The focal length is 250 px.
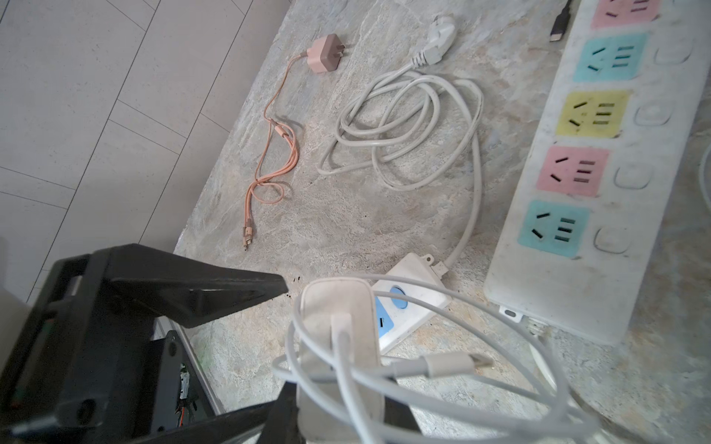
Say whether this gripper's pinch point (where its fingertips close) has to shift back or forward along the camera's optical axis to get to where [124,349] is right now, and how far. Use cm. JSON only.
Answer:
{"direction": "forward", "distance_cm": 2.4}

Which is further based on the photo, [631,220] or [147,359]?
[631,220]

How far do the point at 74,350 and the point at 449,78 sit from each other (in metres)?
0.36

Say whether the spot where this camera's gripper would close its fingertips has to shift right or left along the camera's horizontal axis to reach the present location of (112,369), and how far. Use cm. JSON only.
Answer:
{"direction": "left", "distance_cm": 9.9}

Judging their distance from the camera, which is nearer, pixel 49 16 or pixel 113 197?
pixel 49 16

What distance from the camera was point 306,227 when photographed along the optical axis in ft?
1.17

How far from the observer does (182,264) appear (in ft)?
0.40

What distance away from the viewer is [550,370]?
17.5 centimetres

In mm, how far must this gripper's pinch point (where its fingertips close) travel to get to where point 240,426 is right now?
42

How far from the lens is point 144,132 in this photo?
495 millimetres

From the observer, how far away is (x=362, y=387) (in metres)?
0.07

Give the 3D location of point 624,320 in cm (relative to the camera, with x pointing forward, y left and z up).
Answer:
(15.1, -17.2, -4.6)

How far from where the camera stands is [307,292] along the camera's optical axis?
8.7 centimetres

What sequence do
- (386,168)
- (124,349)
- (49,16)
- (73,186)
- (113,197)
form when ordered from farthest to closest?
(113,197) > (73,186) > (49,16) > (386,168) > (124,349)

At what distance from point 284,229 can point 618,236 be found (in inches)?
13.55

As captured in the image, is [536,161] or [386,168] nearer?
[536,161]

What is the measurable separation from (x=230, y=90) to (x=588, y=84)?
61.7cm

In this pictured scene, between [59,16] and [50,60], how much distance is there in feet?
0.20

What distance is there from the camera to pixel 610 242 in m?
0.16

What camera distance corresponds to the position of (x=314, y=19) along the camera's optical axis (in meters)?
0.46

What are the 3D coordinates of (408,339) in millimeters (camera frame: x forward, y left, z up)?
(247, -65, -93)

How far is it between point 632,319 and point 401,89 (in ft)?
0.92

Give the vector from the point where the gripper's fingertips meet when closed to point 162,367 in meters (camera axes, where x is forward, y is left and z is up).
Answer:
(0.042, 0.097, -0.015)

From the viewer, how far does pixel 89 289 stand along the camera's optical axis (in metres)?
0.11

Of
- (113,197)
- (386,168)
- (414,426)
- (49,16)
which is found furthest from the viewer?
(113,197)

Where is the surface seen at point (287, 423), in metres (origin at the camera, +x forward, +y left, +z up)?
(0.067, 0.015, -0.046)

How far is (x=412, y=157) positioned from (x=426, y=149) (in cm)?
1.7
